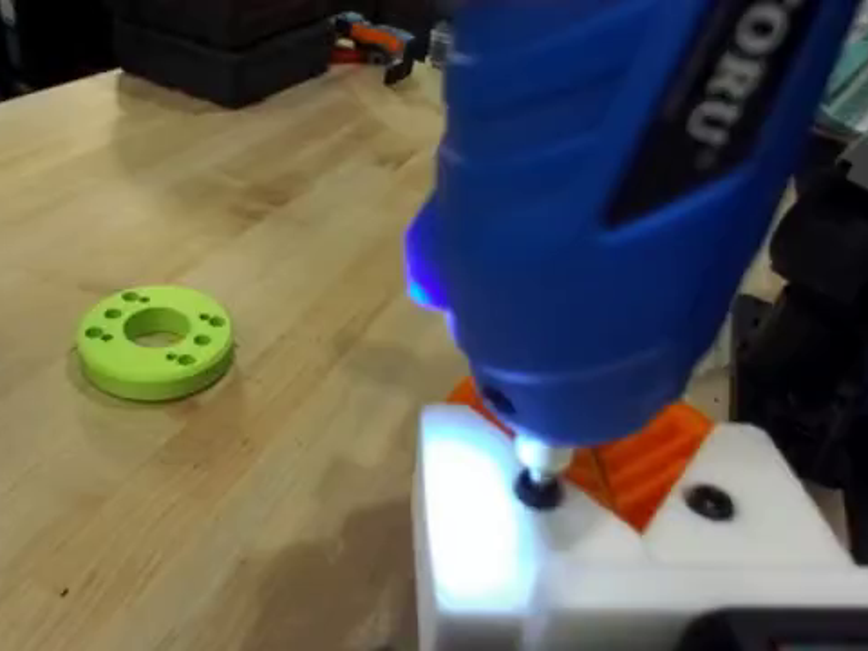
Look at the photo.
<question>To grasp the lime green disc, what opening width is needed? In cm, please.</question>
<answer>8.4 cm wide.</answer>
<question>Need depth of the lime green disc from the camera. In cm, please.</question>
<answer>Around 40.6 cm.</answer>
